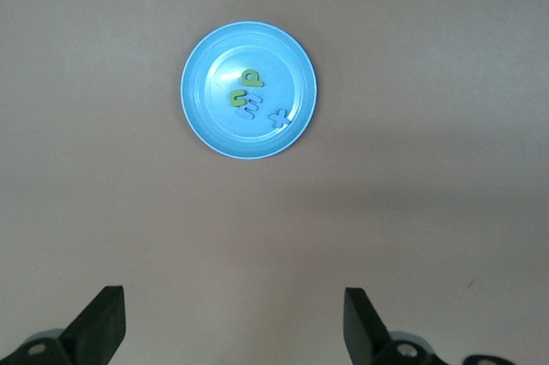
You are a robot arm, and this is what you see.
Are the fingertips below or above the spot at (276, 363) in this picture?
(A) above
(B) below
(A)
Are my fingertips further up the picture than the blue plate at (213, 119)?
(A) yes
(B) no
(B)
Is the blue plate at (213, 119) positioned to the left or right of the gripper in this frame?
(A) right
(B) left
(B)
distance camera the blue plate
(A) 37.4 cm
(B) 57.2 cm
(B)
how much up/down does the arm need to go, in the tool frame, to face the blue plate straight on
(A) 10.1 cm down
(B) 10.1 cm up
(B)
